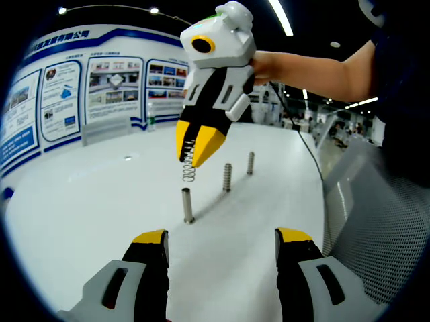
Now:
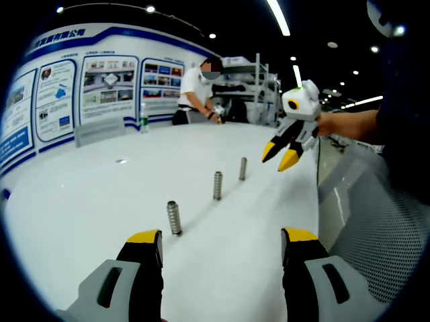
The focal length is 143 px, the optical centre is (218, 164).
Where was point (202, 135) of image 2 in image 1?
hidden
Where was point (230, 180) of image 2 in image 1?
[239, 173]
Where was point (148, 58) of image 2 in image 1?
[153, 59]
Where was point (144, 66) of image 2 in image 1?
[149, 66]
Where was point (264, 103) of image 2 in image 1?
[269, 103]
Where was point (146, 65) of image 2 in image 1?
[151, 66]
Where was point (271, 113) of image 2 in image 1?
[276, 113]
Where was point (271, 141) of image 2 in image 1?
moved
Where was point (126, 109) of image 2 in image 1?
[132, 109]
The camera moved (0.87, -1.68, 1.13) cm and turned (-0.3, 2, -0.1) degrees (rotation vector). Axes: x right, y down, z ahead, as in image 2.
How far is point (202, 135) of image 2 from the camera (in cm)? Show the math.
In image 1: hidden, so can't triangulate
Estimated depth ≈ 85.3 cm
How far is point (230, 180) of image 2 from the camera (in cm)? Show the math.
In image 1: (239, 173)
Lens distortion: small
Without the rotation = (239, 173) rotated by (0.3, -2, 0.1) degrees = (234, 172)
Shift in y = 172 − 180 = -8 px, too small to triangulate
Estimated depth ≈ 35.4 cm
